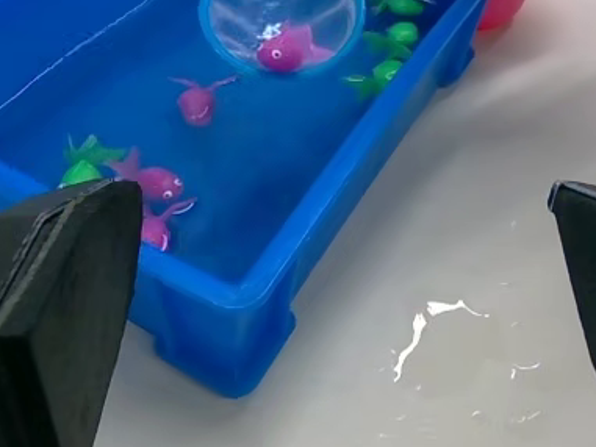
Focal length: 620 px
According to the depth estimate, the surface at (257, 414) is 24.7 cm from the camera.
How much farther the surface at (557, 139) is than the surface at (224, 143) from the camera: 5.9 cm.
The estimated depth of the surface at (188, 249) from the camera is 27.9 cm.
